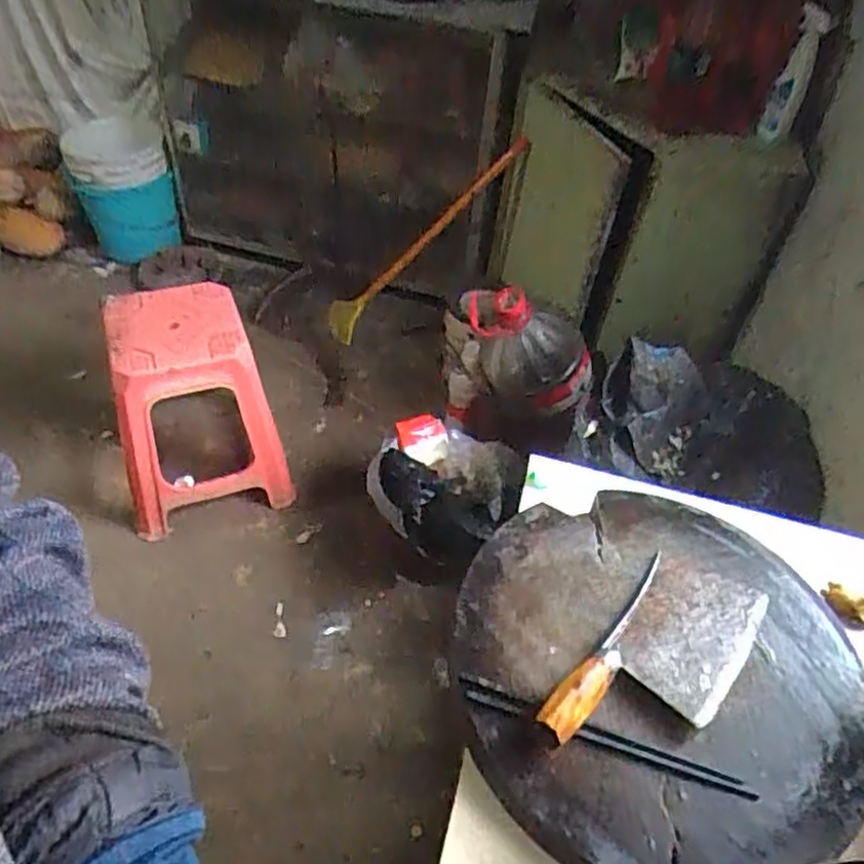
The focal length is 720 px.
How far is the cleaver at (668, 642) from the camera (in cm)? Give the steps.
Opposite edges: (695, 569), (560, 745)
True size: about 18.9 cm
Size in the image = sqrt((695 - 560)^2 + (745 - 569)^2) = 222 px
Distance from the camera = focal length * true size / size in the image = 720 * 18.9 / 222 = 61.3 cm
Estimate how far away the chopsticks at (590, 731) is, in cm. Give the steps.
Opposite edges: (460, 686), (758, 799)
True size: about 25.4 cm
Size in the image = sqrt((758 - 460)^2 + (799 - 686)^2) = 319 px
Distance from the camera = focal length * true size / size in the image = 720 * 25.4 / 319 = 57.3 cm
